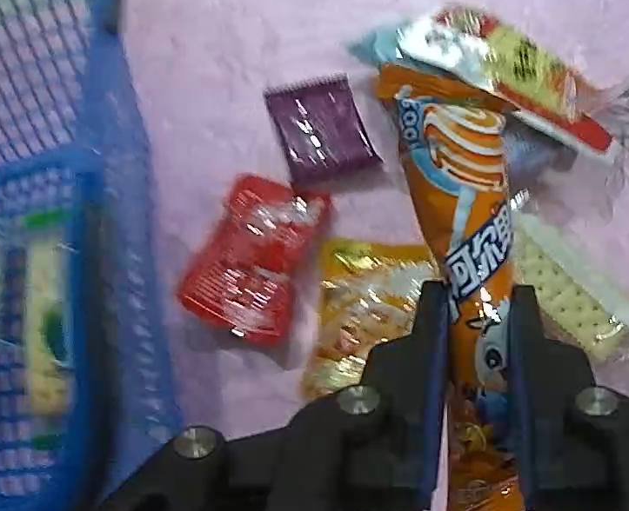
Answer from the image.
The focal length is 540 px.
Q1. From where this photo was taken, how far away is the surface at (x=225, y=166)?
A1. about 30.7 cm

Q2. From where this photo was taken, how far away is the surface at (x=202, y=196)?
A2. about 29.9 cm

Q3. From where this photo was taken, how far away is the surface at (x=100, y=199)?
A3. about 15.3 cm

